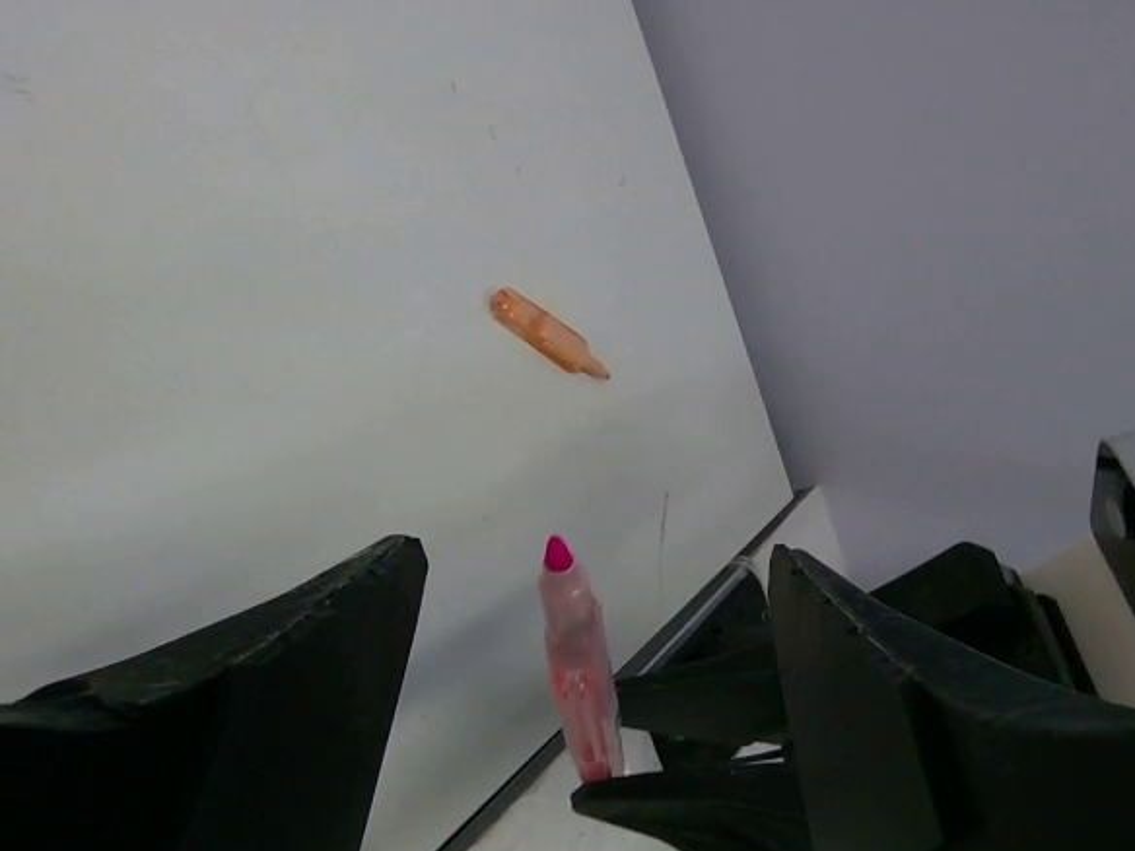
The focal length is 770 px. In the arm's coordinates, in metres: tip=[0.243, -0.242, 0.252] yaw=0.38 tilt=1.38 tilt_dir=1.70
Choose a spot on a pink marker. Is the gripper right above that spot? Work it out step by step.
Pink marker: pixel (576, 646)
Going straight down, the gripper lands at: (114, 654)
Gap right in the image: about 0.021 m
Gap up in the image: about -0.013 m
Image right, in the arm's axes = (cos(yaw), sin(yaw)) = (cos(0.38), sin(0.38)) = (0.929, 0.371)
Image up, in the arm's axes = (-sin(yaw), cos(yaw)) = (-0.371, 0.929)
Move = gap right * image right + gap up * image up = 0.021 * (0.929, 0.371) + (-0.013) * (-0.371, 0.929) = (0.024, -0.004) m
Goal = tip + move = (0.243, -0.242) + (0.024, -0.004) = (0.267, -0.246) m
Distance to move = sqrt(0.024^2 + (-0.004)^2) = 0.024 m
Lined up (within 0.02 m)? 0.024 >= 0.02, so no
